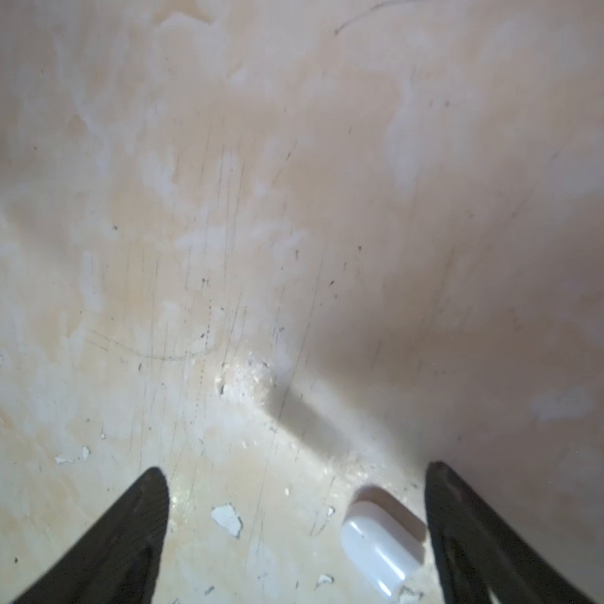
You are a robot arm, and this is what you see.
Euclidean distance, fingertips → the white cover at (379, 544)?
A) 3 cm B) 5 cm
A) 3 cm

